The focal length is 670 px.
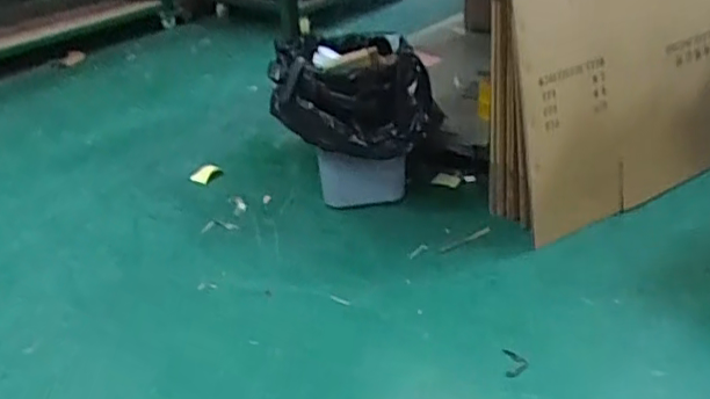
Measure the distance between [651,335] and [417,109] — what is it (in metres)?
0.692

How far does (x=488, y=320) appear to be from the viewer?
1.293 metres

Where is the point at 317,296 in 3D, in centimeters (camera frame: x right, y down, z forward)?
(-8.0, 20.6, 143.0)

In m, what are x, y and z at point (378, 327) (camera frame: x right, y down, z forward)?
(0.047, 0.254, 1.332)

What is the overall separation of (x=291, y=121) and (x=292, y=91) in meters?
0.073

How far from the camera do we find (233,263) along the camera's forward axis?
5.011 feet

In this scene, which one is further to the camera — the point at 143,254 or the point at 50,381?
the point at 143,254

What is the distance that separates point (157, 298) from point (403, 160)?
65.1 centimetres

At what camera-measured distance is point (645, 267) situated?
136.3 cm

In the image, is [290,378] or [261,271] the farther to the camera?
[261,271]

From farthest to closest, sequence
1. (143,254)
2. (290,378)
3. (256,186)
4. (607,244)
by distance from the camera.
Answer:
(256,186) > (143,254) > (607,244) > (290,378)

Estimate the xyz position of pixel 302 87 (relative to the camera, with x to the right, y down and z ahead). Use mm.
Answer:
(-124, -262, 1576)

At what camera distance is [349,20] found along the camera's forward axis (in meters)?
2.681

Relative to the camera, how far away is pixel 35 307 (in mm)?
1450

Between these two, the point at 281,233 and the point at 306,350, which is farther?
the point at 281,233

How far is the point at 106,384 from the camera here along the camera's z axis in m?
1.240

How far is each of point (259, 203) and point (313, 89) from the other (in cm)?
39.8

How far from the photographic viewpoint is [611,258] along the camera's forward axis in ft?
4.498

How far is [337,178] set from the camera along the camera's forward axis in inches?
64.37

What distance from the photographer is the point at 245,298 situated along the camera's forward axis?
1.450 metres

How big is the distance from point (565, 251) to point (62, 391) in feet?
3.322

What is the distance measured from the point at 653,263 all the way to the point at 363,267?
603mm

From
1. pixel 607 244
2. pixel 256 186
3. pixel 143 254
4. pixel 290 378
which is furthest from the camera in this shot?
pixel 256 186
